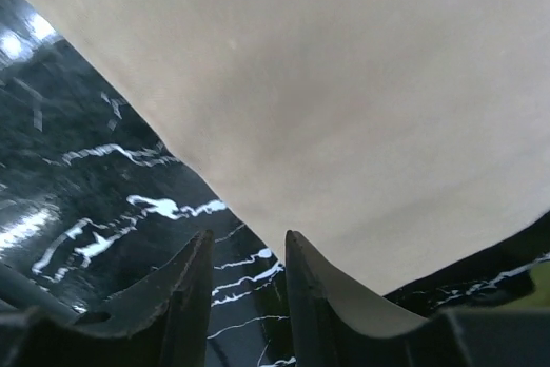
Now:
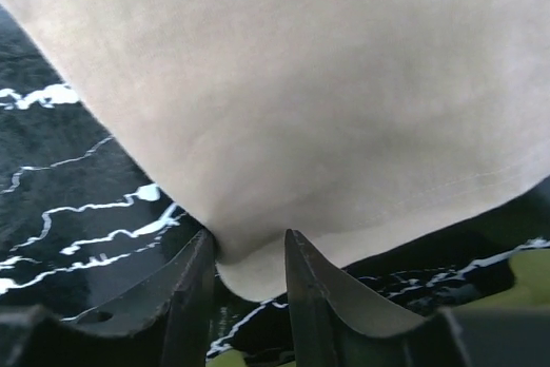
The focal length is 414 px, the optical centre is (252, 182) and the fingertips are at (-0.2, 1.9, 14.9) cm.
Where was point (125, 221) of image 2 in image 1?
[250, 272]
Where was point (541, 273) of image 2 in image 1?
out of view
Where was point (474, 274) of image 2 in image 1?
[504, 283]
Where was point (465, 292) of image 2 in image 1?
[498, 297]
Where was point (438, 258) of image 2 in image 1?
[473, 273]
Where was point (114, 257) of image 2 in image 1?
[240, 295]
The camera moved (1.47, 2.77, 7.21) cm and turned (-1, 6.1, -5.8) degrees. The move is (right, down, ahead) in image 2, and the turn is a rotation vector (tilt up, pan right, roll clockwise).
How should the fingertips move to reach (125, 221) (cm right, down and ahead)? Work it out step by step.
In image 1: (250, 272)
Lens distortion: small
With the camera's turn undone = (250, 272) rotated by (1, -6.1, 5.8) degrees = (197, 262)
Disparity in x = 197 - 125 = 72 px
Pixels from centre = 197 - 252 = -55 px
Depth = (focal length * move right - pixels from centre * move ahead) / disparity = (414 * 1.47 - (-55) * 7.21) / 72 = (608.58 - (-396.55)) / 72 = 1005.13 / 72 = 14.0 cm
Right of the camera = (x - centre x) * depth / focal length = (125 - 252) * 14.0 / 414 = -4.3 cm
Down from the camera = (y - centre y) * depth / focal length = (221 - 182) * 14.0 / 414 = 1.3 cm
Offset = (right, down, depth) - fingertips = (-4.3, 1.3, 14.0) - (-0.2, 1.9, 14.9) = (-4.1, -0.6, -0.9) cm
Would closing now pinch that exact spot? maybe
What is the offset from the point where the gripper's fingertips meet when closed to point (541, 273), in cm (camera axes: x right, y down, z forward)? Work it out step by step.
In image 1: out of view, so can't triangulate
Depth ≈ 17.7 cm
Right of the camera = (x - centre x) * depth / focal length = (541 - 252) * 17.7 / 414 = 12.4 cm
Down from the camera = (y - centre y) * depth / focal length = (273 - 182) * 17.7 / 414 = 3.9 cm
Offset = (right, down, depth) - fingertips = (12.4, 3.9, 17.7) - (-0.2, 1.9, 14.9) = (12.6, 2.0, 2.8) cm
Would closing now pinch that exact spot? no
